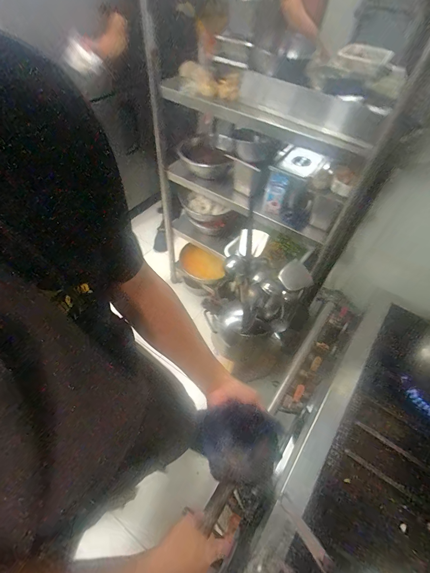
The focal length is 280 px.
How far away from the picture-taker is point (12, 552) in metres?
0.31

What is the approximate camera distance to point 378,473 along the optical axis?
56.6cm

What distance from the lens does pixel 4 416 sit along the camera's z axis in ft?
1.26

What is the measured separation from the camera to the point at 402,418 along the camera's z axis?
0.65 metres

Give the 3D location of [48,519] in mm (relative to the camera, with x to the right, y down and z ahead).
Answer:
(-211, 296, 351)

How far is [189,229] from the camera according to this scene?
148.0cm

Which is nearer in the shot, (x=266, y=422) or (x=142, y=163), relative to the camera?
(x=266, y=422)

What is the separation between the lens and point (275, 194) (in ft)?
3.36

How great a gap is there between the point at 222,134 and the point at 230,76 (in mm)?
333

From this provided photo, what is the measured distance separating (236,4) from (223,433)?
4.249ft

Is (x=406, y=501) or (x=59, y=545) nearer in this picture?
(x=59, y=545)

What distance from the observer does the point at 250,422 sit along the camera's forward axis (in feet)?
1.71

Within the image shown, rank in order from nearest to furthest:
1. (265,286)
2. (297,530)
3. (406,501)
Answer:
1. (297,530)
2. (406,501)
3. (265,286)

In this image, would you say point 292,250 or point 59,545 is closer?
point 59,545

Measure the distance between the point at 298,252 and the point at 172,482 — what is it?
3.947 feet

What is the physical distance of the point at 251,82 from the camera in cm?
85.6

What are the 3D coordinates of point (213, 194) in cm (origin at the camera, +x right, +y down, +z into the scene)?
(-0.8, -39.4, 119.2)

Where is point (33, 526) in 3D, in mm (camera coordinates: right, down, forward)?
(-221, 291, 336)

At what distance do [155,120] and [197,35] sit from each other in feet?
1.04

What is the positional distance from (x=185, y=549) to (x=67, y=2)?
2125 millimetres

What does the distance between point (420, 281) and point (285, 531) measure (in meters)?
0.94

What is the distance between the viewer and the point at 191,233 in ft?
4.89

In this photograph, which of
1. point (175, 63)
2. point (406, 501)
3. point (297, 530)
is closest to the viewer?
point (297, 530)
